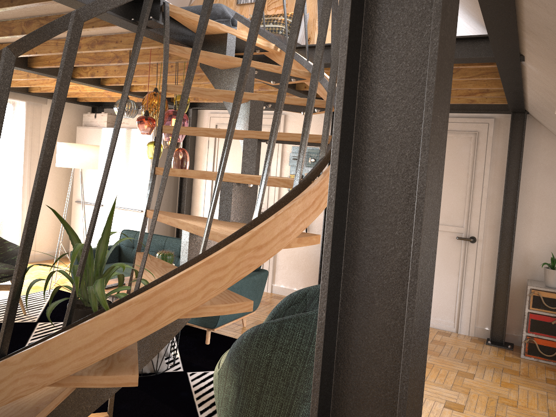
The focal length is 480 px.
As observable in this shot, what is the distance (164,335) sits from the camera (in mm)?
2100

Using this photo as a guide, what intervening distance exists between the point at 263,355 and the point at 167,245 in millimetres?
2983

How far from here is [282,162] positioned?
20.2 feet

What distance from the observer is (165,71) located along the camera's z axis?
2631mm

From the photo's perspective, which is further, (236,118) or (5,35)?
(5,35)

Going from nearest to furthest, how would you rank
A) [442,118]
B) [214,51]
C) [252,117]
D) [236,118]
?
1. [442,118]
2. [236,118]
3. [252,117]
4. [214,51]

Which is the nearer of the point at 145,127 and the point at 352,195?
the point at 352,195

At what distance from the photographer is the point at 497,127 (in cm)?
499

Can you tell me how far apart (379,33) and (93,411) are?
2001mm

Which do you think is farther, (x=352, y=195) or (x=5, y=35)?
(x=5, y=35)

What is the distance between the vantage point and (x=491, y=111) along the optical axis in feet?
16.0

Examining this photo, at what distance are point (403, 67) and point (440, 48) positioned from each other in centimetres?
7

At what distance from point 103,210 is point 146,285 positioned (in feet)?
18.4

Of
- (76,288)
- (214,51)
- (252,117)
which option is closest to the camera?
(76,288)

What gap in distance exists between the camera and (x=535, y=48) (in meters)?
2.43

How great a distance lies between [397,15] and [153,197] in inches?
241

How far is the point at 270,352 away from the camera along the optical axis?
7.89 feet

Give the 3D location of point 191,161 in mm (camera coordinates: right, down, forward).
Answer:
(-1210, -373, 6765)

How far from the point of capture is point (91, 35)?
362 cm

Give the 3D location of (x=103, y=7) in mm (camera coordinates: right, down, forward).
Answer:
(-566, -588, 1564)

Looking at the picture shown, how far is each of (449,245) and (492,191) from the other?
2.35ft

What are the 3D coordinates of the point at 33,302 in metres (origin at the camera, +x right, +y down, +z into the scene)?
(-2.59, 1.21, 5.09)

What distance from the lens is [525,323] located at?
178 inches
